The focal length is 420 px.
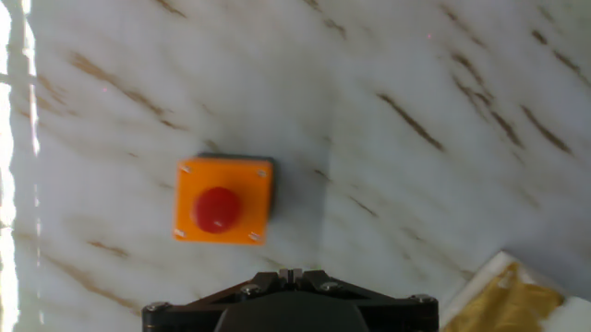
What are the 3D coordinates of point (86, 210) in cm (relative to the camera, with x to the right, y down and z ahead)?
(-21.5, 4.9, 42.5)

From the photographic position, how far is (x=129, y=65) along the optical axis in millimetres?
404

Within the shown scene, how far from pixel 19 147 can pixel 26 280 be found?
5.53 inches

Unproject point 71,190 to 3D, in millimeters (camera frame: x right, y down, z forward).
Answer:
(-228, 28, 422)

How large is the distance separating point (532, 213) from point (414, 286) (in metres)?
0.140

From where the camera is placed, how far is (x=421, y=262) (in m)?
0.434

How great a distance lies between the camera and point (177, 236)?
364mm

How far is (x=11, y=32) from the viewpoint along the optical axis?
15.70 inches

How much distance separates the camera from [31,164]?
0.418 metres

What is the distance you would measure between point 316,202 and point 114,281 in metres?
0.227

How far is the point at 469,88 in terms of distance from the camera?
40.7 cm

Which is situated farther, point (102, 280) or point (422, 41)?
point (102, 280)

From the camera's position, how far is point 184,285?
43.8cm

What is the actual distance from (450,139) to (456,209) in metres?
0.072

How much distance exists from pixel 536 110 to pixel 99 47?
42.8cm

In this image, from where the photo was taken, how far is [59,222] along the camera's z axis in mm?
427

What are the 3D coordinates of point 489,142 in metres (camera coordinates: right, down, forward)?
(0.190, -0.020, 0.415)

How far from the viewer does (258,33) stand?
39.9 centimetres

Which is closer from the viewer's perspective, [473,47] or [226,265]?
[473,47]

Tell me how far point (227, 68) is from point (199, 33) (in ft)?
0.137

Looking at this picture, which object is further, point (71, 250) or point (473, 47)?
point (71, 250)
